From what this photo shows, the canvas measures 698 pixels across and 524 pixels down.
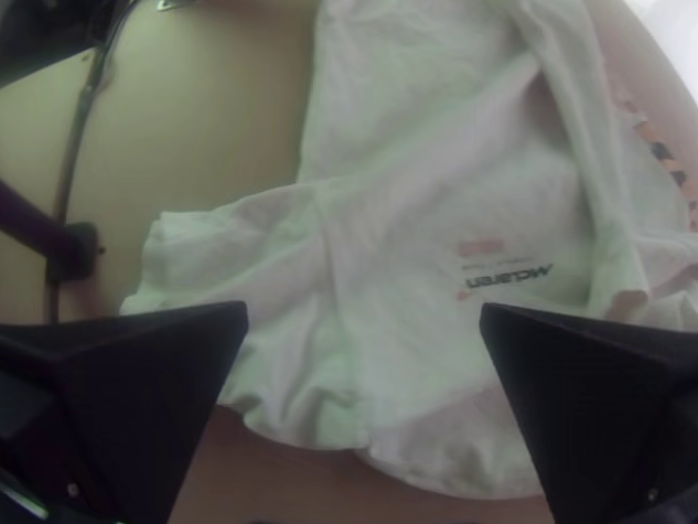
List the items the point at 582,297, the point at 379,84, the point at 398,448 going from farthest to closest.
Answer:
the point at 379,84 > the point at 582,297 > the point at 398,448

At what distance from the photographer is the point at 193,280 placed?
0.219 metres

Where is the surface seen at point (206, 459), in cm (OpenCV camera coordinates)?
(-9.3, 13.2, 21.2)

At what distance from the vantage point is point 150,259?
0.224m

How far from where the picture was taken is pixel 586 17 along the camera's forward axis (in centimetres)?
29.3

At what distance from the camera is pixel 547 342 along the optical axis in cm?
7.4

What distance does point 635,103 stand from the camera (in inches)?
12.38

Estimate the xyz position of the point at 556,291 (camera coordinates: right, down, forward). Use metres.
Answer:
(0.151, 0.026, 0.248)

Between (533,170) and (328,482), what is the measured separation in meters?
0.265

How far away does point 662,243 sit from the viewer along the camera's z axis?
204 mm

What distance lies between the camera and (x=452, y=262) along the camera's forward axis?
9.40 inches

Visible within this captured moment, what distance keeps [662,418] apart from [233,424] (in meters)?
0.232

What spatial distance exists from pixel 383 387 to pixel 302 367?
0.150ft

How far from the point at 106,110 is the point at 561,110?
0.422 metres

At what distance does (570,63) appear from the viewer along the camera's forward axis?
0.279 m

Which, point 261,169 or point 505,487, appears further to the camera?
point 261,169

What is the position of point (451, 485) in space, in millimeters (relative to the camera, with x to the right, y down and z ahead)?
(63, 147, 207)

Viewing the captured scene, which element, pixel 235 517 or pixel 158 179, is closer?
pixel 235 517

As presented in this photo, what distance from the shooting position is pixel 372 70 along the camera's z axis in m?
0.294

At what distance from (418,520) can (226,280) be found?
19.7cm

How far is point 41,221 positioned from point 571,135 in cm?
41.4

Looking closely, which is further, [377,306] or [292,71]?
[292,71]

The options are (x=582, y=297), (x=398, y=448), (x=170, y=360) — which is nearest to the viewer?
(x=170, y=360)
